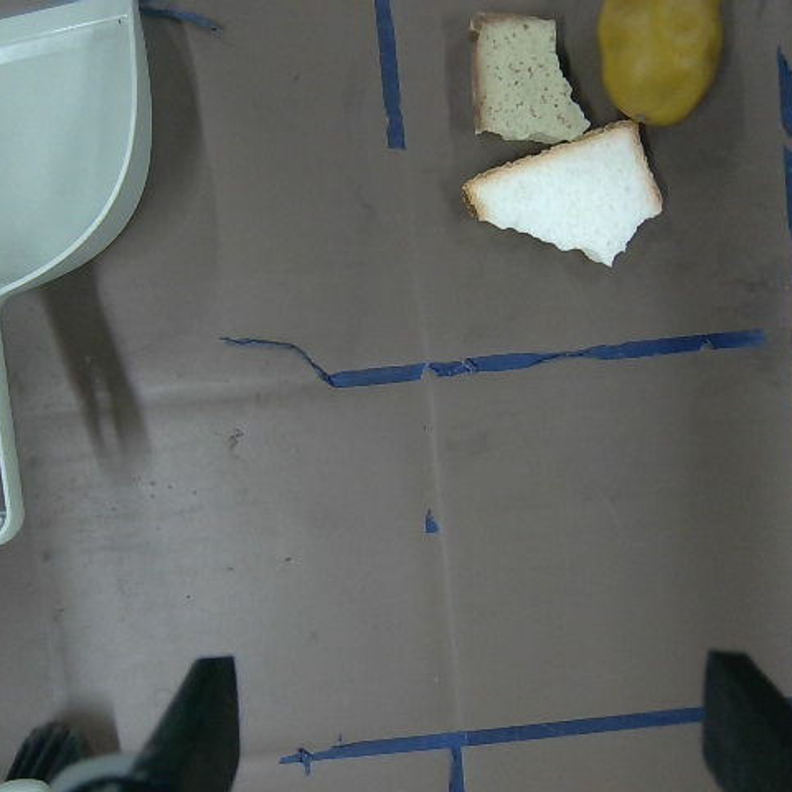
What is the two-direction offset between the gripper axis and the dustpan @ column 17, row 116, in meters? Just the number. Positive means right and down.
-0.245, -0.190
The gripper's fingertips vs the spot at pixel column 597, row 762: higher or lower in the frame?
higher
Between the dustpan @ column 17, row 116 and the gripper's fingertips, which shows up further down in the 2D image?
the gripper's fingertips
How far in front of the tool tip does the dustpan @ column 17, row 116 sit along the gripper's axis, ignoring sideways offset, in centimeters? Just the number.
31.4
